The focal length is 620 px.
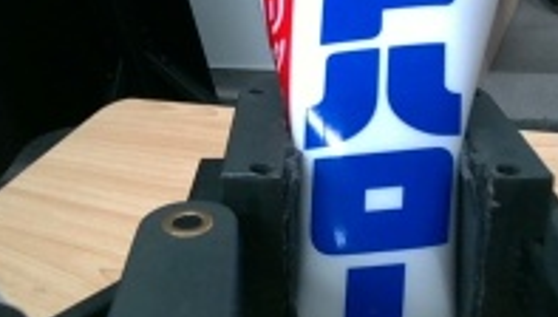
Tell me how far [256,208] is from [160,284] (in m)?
0.017

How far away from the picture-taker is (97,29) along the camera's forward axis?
132.6 centimetres

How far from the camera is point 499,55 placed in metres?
1.544

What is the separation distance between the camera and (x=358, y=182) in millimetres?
83

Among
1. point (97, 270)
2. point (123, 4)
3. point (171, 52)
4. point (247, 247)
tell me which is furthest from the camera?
point (171, 52)

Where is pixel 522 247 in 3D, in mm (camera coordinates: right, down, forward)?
(30, 11, 76)

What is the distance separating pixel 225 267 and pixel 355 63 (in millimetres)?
33

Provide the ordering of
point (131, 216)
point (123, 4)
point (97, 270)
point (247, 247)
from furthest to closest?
point (123, 4) → point (131, 216) → point (97, 270) → point (247, 247)

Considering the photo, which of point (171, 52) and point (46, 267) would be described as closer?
point (46, 267)

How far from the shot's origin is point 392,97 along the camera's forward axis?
81 millimetres

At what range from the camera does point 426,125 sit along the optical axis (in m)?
0.081

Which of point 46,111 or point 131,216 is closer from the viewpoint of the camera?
point 131,216

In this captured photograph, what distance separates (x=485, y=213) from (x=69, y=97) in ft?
4.442

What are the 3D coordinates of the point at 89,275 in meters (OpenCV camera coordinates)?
(-0.114, 0.070, 0.390)

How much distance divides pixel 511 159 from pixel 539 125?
1311mm

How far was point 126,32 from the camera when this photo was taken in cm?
129.4

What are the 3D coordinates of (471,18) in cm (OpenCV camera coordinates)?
(2.6, -1.9, 8.0)

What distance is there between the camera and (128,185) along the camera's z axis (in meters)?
0.462

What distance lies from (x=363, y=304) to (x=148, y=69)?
1328mm

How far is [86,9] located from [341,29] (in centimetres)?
133.8

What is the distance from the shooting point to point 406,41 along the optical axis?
0.080 metres

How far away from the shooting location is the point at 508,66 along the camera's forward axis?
1.493m

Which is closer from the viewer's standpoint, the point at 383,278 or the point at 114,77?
the point at 383,278
